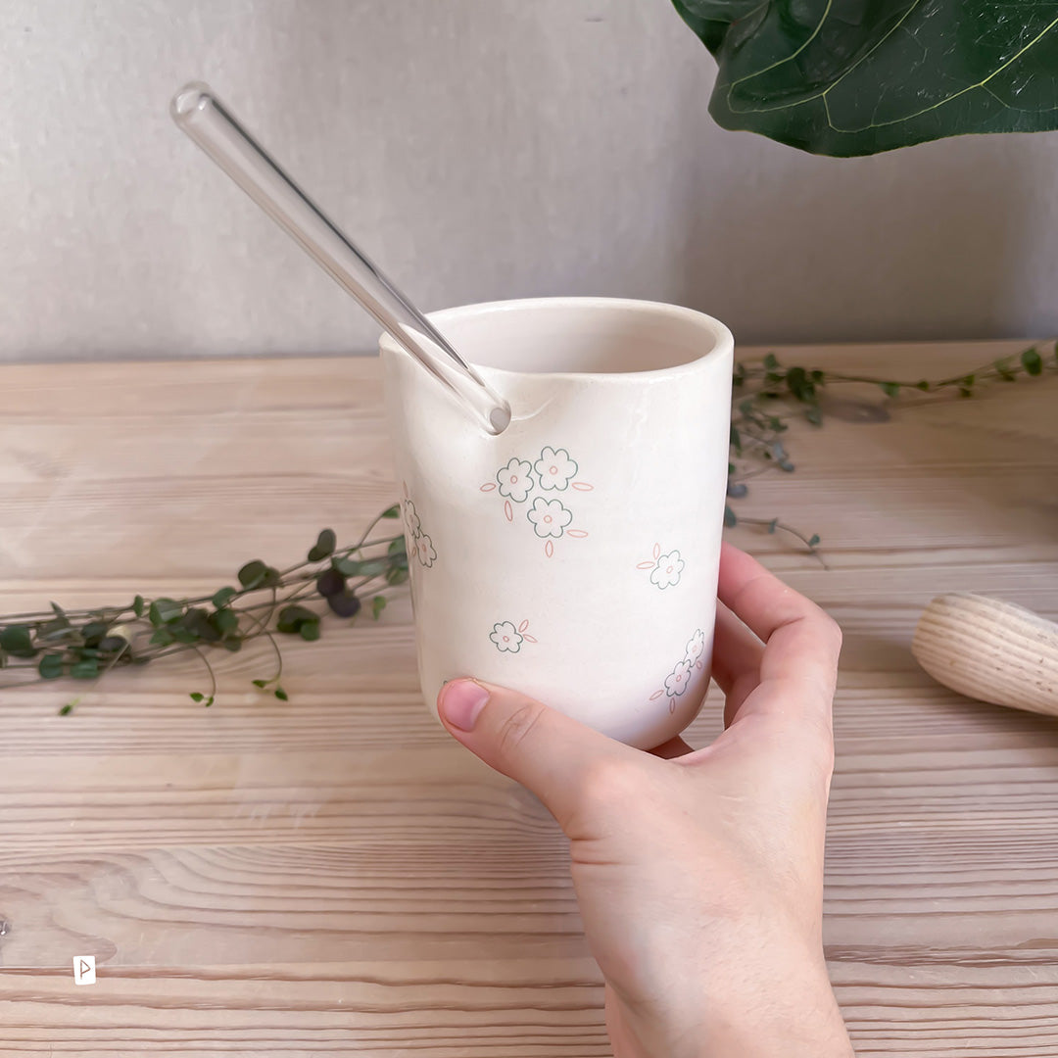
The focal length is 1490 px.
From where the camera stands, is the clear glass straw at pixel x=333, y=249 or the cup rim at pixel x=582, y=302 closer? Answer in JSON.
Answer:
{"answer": "clear glass straw"}
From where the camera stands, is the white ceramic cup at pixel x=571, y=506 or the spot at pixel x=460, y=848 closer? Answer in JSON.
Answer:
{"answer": "white ceramic cup at pixel x=571, y=506"}
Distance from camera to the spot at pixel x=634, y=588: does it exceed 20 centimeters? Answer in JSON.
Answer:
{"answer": true}
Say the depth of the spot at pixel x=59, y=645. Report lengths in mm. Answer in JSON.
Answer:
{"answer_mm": 511}
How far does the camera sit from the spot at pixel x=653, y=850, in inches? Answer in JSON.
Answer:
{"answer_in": 13.7}
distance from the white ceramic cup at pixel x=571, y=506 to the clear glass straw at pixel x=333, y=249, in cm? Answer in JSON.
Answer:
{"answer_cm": 8.7}
